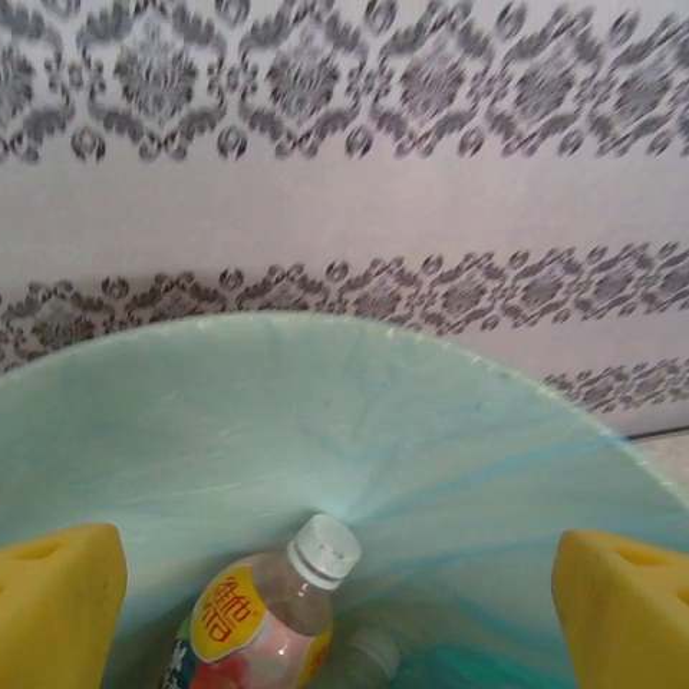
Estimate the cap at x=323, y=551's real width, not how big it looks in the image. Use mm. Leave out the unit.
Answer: 29
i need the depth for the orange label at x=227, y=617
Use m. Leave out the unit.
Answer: 0.252
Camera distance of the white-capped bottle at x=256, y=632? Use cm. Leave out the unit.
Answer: 24.9
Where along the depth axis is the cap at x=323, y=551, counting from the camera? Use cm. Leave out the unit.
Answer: 25.4
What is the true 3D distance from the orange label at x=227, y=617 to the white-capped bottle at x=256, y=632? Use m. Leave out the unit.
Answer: 0.015
